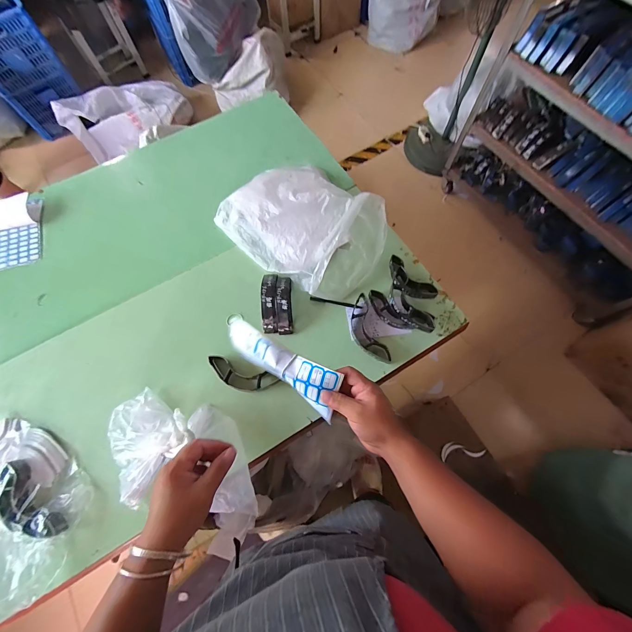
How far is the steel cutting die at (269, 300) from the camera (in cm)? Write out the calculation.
Endpoints: (269, 274), (268, 333)
Actual size ≈ 15.5 cm
Size in pixels = √((269 - 268)² + (333 - 274)²) = 59 px
Focal length ≈ 300 px
Depth = focal length × actual size / size in pixels = 300 × 15.5 / 59 = 78.8 cm
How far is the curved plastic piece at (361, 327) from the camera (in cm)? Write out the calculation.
Endpoints: (360, 294), (388, 363)
Actual size ≈ 18.9 cm
Size in pixels = √((388 - 360)² + (363 - 294)²) = 74 px
Depth = focal length × actual size / size in pixels = 300 × 18.9 / 74 = 76.6 cm
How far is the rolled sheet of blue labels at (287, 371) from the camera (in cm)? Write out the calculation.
Endpoints: (228, 329), (331, 409)
Actual size ≈ 19.8 cm
Size in pixels = √((331 - 228)² + (409 - 329)²) = 130 px
Depth = focal length × actual size / size in pixels = 300 × 19.8 / 130 = 45.7 cm
